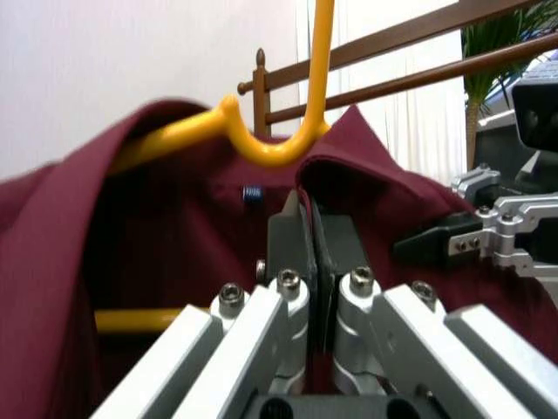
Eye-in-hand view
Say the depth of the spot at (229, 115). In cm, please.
The distance between the lens and the spot at (229, 115) is 14.8 cm.
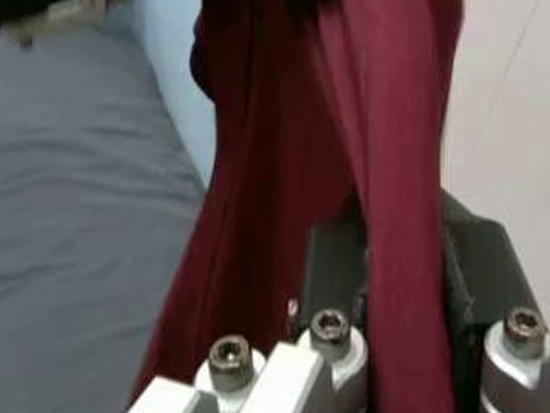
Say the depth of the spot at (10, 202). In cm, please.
The distance between the lens and the spot at (10, 202) is 87.5 cm.
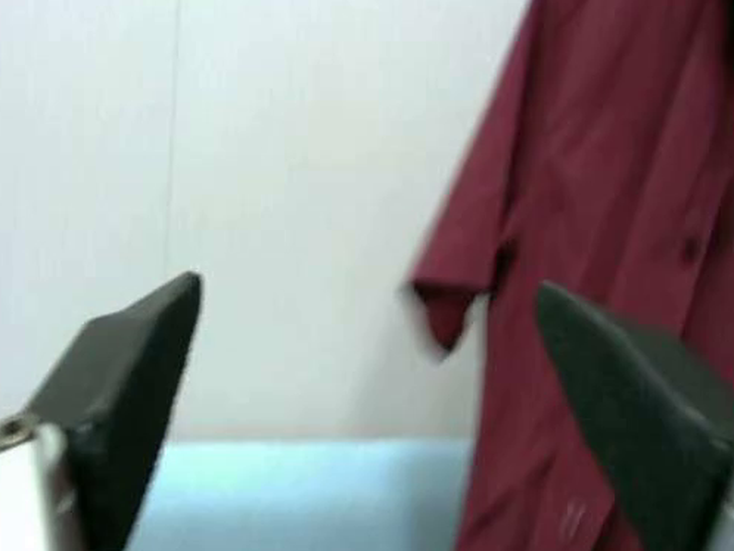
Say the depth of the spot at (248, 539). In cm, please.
The distance between the lens and the spot at (248, 539) is 50.6 cm.
